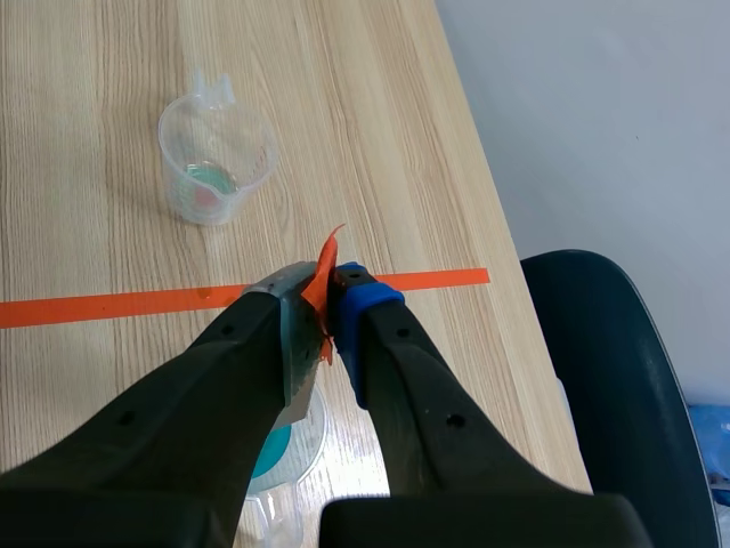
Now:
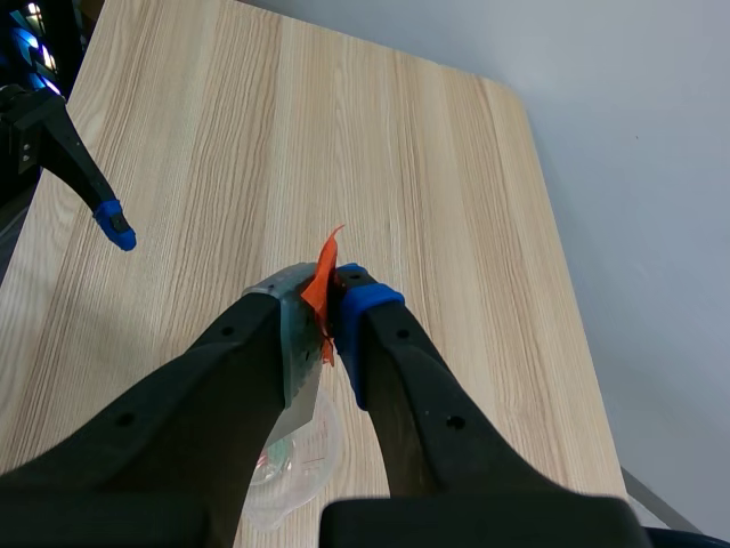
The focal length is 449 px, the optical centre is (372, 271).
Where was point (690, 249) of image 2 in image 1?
[562, 64]
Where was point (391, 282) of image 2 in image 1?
[305, 71]
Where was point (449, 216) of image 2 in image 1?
[350, 20]
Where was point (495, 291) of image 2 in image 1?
[397, 83]
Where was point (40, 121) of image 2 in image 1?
out of view
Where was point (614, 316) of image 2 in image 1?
[506, 143]
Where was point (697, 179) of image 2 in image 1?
out of view
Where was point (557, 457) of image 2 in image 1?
[457, 206]
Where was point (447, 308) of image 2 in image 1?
[356, 94]
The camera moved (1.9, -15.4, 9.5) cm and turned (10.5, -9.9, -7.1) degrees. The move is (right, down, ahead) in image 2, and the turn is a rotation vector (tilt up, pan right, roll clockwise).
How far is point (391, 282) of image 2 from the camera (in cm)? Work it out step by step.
Match in image 1: (305, 71)
Lens distortion: small
Corrected for the turn = (305, 71) rotated by (-10.5, 9.9, 7.1) degrees = (403, 162)
Parallax in y = 162 - 282 = -120 px
Pixels from centre = 162 - 271 = -109 px
Depth = (focal length * move down - pixels from centre * move ahead) / parallax = (449 * (-15.4) - (-109) * 9.5) / (-120) = (-6914.6 - (-1035.5)) / (-120) = -5879.1 / (-120) = 49.0 cm
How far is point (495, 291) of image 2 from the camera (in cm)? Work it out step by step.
Match in image 1: (397, 83)
Lens distortion: small
Corrected for the turn = (397, 83) rotated by (-10.5, 9.9, 7.1) degrees = (490, 179)
Parallax in y = 179 - 291 = -112 px
Pixels from centre = 179 - 271 = -92 px
Depth = (focal length * move down - pixels from centre * move ahead) / parallax = (449 * (-15.4) - (-92) * 9.5) / (-112) = (-6914.6 - (-874)) / (-112) = -6040.6 / (-112) = 53.9 cm
